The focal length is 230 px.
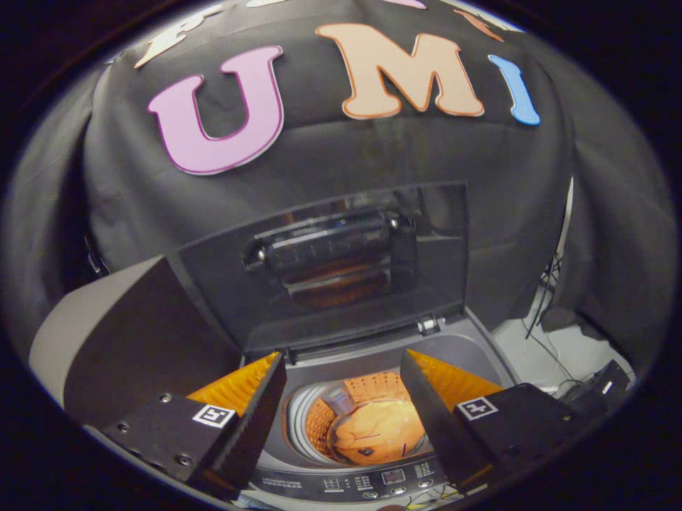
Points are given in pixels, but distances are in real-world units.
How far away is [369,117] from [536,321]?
1.49 metres

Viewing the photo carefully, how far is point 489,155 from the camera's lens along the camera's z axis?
41.3 centimetres

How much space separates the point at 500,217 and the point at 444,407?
23.90 inches

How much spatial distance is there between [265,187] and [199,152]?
0.547 ft

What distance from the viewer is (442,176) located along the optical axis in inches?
17.03

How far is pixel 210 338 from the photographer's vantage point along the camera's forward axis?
11.08 inches

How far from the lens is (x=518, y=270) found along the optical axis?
24.88 inches

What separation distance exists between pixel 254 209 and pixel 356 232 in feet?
0.84

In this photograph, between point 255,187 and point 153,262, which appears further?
point 255,187

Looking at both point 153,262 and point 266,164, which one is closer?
point 153,262

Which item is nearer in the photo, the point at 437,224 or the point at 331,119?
the point at 437,224

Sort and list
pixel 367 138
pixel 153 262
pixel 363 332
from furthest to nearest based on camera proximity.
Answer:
pixel 367 138 → pixel 363 332 → pixel 153 262

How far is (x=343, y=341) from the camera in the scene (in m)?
0.33

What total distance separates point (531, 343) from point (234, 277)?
145.9 centimetres

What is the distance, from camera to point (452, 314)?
0.32 metres

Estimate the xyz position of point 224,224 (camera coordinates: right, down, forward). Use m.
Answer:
(-0.240, -0.075, 0.437)

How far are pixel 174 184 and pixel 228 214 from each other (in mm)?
153

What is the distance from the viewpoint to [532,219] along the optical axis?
523 mm

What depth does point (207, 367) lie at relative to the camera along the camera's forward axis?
23.5 centimetres

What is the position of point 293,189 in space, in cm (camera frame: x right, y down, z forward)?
(-9.0, -14.4, 41.6)

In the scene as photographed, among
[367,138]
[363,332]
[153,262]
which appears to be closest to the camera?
[153,262]

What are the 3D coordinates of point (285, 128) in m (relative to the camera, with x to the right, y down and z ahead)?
(-0.099, -0.260, 0.348)

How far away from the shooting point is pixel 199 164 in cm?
35.8
